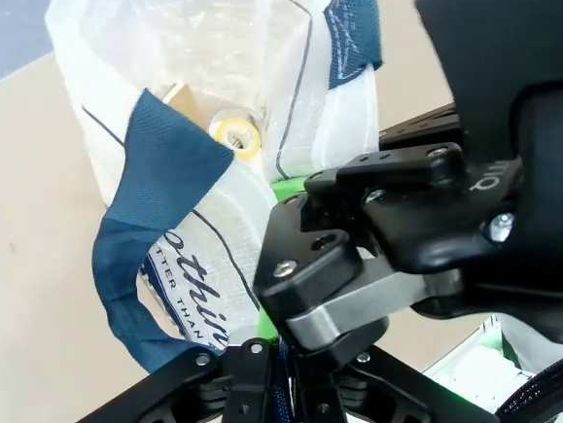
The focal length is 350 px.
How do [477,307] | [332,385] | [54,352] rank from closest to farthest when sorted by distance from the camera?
[477,307] < [332,385] < [54,352]

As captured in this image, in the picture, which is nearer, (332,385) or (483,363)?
(332,385)

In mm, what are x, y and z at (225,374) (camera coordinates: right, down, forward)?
(-17, 49, 98)

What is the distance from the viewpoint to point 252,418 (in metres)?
0.076

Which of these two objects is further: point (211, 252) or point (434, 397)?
point (211, 252)

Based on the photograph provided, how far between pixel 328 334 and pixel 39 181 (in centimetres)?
38.2

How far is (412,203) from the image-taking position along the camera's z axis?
0.258 ft

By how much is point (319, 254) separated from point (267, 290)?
0.53 inches

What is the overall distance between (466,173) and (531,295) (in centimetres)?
3.3

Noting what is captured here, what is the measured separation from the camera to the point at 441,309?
67mm

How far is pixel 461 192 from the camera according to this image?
0.070 m

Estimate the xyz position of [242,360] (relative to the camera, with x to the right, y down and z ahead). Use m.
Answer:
(-0.012, 0.045, 0.101)

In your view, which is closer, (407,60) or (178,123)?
(178,123)

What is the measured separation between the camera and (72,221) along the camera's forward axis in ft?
1.118

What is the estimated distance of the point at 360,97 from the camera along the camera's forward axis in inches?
4.54

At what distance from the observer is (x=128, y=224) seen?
0.141 metres

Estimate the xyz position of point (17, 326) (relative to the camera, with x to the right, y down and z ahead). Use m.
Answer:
(-0.317, 0.133, 0.321)

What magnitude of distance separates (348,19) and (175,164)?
0.253 ft

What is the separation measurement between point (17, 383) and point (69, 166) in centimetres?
28.6

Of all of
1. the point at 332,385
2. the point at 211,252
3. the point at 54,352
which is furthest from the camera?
the point at 54,352

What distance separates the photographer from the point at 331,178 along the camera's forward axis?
4.35 inches

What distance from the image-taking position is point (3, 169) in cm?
31.2

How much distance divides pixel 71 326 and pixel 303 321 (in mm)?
383
